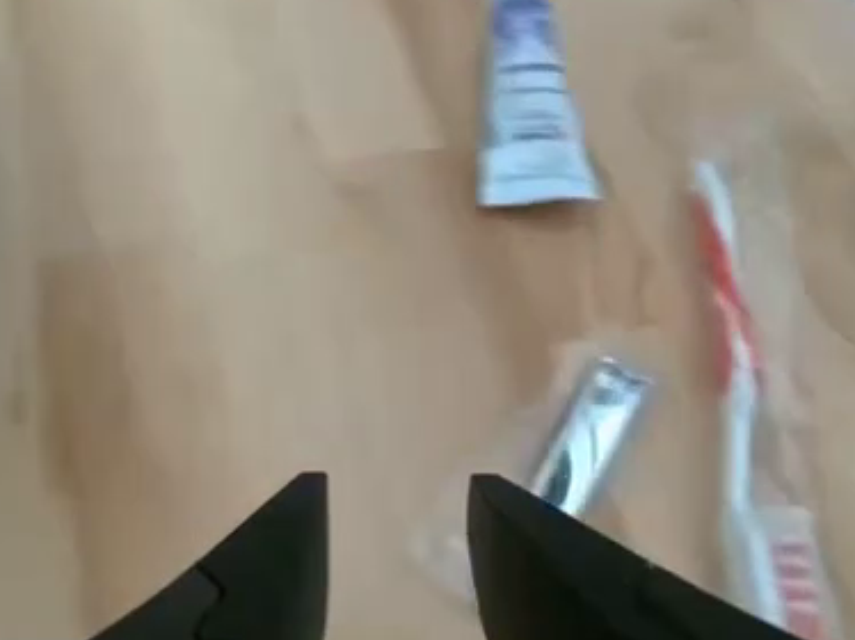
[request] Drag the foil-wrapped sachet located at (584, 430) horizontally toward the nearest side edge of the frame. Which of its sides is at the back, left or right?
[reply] left
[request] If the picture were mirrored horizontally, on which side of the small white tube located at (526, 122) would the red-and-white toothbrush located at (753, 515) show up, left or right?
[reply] left
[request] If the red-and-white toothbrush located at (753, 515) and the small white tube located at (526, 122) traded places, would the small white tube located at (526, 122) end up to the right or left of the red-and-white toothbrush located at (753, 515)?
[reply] right
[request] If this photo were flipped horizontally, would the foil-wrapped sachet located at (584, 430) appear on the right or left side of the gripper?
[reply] left
